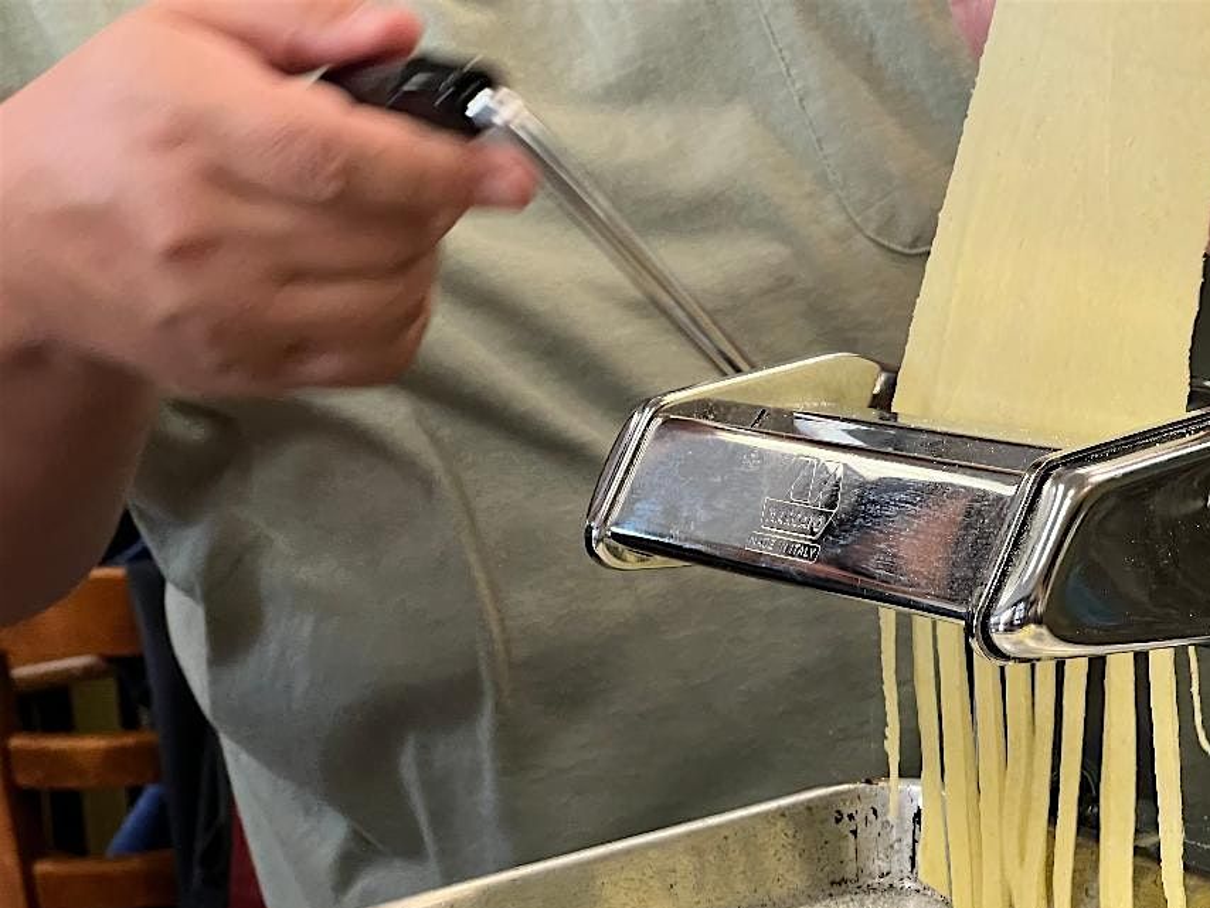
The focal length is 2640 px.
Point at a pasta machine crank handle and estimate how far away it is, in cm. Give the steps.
Pixel: (556, 170)
Edges: (397, 60), (748, 363)
Span in the image = sqrt((748 - 397)^2 + (363 - 60)^2) = 464 px
True span ≈ 11.4 cm
Distance = focal length * true span / span in the image = 2640 * 11.4 / 464 = 64.9 cm
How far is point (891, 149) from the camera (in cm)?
89.9
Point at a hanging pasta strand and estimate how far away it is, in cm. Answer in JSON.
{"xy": [1169, 810], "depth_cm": 69.7}
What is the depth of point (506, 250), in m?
0.87
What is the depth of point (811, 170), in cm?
90.0
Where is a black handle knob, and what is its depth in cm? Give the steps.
Pixel: (417, 89)
Edges: (320, 75), (496, 87)
Span in the image = sqrt((496 - 320)^2 + (87 - 75)^2) = 176 px
True span ≈ 4.3 cm
Distance = focal length * true span / span in the image = 2640 * 4.3 / 176 = 64.5 cm
